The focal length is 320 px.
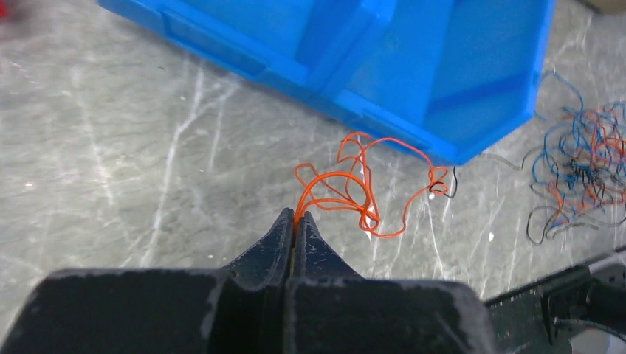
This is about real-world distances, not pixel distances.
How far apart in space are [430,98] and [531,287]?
292 mm

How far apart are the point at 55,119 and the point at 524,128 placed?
49.6cm

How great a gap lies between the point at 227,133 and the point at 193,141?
2.8 centimetres

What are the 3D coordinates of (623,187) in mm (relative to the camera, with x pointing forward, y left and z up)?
(512, -505, -14)

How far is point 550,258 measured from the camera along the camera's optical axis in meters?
0.430

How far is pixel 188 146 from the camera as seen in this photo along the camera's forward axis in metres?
0.248

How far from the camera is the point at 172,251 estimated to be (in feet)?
0.791

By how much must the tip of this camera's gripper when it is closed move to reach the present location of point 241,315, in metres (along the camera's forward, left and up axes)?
(-0.104, 0.004, -0.002)

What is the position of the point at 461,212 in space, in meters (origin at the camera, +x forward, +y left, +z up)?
(0.364, -0.171, -0.039)

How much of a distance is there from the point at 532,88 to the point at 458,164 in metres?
0.080

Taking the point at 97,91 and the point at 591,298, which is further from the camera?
the point at 591,298

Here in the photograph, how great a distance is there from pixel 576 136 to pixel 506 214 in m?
0.191

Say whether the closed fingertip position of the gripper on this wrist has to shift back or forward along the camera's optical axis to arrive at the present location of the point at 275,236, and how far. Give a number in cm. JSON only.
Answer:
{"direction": "back", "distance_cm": 4.3}

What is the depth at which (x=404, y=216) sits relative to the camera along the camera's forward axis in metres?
0.331

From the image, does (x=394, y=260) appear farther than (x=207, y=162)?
Yes

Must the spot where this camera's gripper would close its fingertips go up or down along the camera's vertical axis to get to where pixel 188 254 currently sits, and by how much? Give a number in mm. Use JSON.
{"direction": "down", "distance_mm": 41}

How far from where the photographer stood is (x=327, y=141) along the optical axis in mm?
297

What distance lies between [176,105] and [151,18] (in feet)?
0.210

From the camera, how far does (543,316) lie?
0.417 metres

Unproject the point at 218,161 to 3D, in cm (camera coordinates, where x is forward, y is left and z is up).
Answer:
(25.7, 7.5, 1.4)

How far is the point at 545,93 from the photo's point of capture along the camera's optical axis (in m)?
0.435

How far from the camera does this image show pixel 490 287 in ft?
1.249

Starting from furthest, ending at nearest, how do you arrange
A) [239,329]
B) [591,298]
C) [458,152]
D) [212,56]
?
1. [591,298]
2. [458,152]
3. [212,56]
4. [239,329]

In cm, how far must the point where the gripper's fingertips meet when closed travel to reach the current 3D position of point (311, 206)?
14.0

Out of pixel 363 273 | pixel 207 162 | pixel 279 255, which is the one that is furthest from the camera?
pixel 363 273

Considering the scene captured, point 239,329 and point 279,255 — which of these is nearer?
point 239,329

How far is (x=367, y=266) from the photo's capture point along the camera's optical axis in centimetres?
31.2
